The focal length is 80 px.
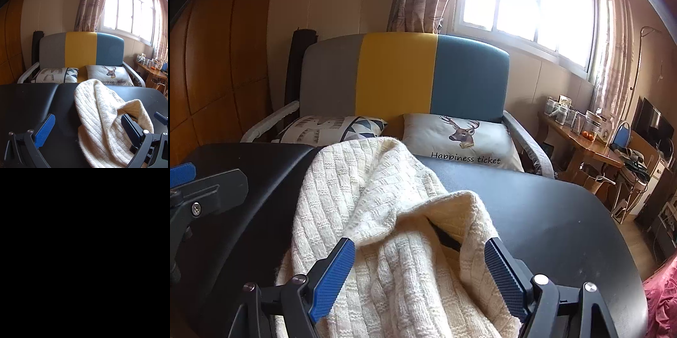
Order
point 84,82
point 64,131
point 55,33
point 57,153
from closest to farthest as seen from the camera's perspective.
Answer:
point 57,153 < point 64,131 < point 84,82 < point 55,33

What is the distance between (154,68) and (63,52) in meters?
1.410

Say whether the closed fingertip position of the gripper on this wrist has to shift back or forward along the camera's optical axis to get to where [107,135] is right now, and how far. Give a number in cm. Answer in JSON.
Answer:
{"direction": "forward", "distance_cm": 5.9}

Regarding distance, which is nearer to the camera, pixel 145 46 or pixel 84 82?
pixel 84 82

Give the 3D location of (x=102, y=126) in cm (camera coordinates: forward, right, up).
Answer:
(23.2, 6.2, -14.0)

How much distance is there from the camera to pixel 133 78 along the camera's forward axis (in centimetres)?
82.2

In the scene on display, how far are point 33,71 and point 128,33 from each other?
1.564 meters

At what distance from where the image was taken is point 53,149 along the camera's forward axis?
0.613 ft

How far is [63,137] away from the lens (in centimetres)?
23.2

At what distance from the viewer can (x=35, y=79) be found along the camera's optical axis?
722mm

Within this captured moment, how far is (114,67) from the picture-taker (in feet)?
2.885

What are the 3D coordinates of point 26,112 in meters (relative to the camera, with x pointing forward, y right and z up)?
(0.311, -0.304, -0.137)

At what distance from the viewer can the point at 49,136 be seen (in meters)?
0.228

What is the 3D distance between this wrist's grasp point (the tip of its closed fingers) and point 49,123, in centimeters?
6.6

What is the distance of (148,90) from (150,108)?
225 mm

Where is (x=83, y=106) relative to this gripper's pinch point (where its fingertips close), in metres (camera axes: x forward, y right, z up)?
(0.155, -0.009, -0.035)

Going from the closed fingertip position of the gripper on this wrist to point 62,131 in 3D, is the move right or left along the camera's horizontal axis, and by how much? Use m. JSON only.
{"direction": "left", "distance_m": 0.089}

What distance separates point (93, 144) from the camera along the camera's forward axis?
179 millimetres

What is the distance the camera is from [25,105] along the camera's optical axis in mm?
346

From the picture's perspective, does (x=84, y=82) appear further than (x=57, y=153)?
Yes

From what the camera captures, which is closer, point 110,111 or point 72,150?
point 72,150

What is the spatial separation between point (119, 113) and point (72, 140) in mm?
203

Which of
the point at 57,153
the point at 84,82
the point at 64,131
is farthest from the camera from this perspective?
the point at 84,82

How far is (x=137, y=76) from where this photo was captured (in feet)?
2.248

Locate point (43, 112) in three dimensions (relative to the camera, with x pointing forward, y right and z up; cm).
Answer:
(32.4, -19.5, -12.9)

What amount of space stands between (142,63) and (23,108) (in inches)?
60.67

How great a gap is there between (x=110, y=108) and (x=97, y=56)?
76.7 centimetres
